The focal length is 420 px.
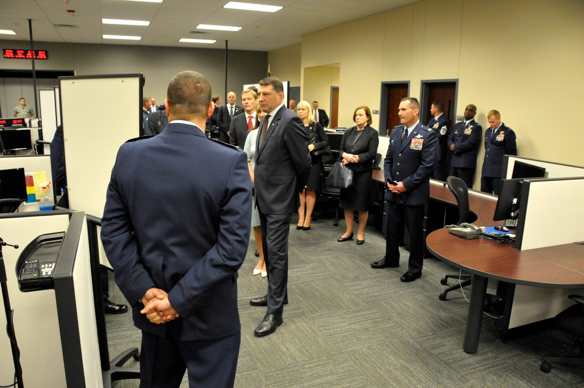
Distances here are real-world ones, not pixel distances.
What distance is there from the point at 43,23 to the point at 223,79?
5.88 metres

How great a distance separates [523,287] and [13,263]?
2.58 metres

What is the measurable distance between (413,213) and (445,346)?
118cm

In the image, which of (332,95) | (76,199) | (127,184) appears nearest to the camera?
(127,184)

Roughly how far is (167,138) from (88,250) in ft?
2.17

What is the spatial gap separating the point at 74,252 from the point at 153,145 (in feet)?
1.26

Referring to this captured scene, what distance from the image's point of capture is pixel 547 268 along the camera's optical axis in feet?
7.24

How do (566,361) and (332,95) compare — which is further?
(332,95)

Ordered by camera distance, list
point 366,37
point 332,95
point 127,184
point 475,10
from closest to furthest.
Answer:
point 127,184, point 475,10, point 366,37, point 332,95

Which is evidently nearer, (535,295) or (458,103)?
(535,295)

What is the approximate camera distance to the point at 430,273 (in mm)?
3705

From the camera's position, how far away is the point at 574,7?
4891 millimetres

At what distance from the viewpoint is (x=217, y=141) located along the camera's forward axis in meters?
1.36

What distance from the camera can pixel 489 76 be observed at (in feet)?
19.4

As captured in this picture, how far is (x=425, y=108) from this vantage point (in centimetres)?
722

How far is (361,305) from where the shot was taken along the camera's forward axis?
3.08m

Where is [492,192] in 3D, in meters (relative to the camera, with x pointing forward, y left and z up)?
(5.86, -2.81, 0.02)

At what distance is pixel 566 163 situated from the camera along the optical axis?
5.14 metres

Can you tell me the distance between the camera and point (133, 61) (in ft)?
43.9

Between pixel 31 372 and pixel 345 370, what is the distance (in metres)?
1.49

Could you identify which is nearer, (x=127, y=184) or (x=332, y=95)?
(x=127, y=184)

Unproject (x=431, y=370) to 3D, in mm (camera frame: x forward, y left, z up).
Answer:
(2289, -764, -968)

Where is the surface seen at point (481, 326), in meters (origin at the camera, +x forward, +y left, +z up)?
(2.57, -1.17, -0.81)
